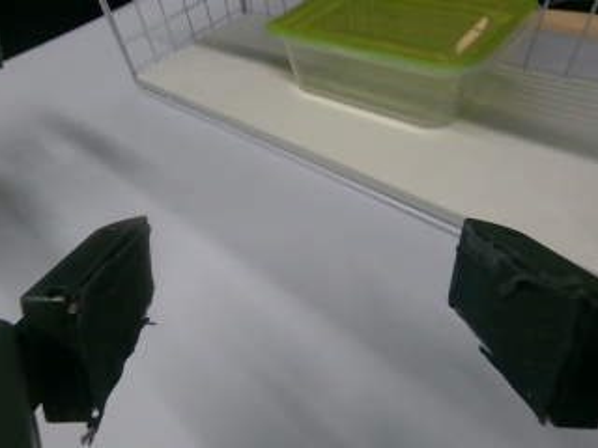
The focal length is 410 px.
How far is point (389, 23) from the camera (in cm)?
32.4
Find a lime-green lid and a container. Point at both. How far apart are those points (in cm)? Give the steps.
Lime-green lid: at (438, 34), depth ≈ 30.9 cm
Container: at (385, 53), depth ≈ 24.0 cm
Offset in the image plane ≈ 7.6 cm
Depth offset = 30.9 - 24.0 = 6.9 cm
Total distance = sqrt(offset in the image plane^2 + depth offset^2) = sqrt(7.6^2 + 6.9^2) = 10.3 cm
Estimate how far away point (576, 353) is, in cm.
6.4
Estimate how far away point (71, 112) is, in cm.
38.3
